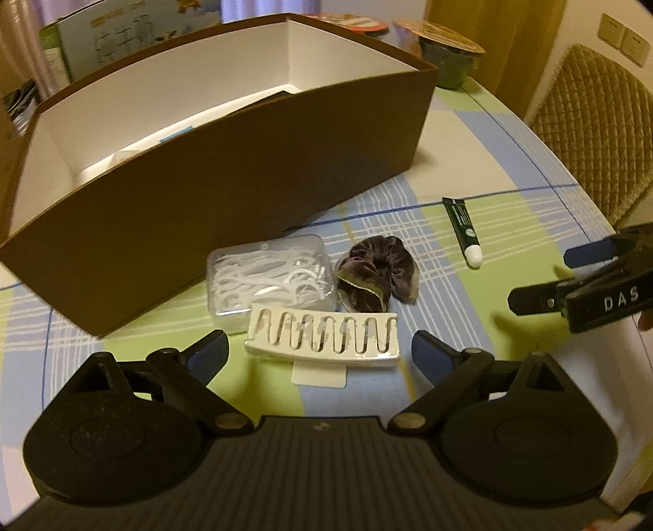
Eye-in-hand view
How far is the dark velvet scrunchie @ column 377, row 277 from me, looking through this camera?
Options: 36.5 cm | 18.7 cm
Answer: 18.7 cm
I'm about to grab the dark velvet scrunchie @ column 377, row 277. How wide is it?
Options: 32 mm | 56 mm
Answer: 56 mm
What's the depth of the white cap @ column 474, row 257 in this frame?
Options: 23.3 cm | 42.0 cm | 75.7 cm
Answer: 23.3 cm
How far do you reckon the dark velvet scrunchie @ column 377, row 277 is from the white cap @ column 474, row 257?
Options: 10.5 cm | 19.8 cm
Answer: 10.5 cm
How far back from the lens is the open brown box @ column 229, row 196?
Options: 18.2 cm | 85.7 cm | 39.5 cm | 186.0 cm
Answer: 18.2 cm
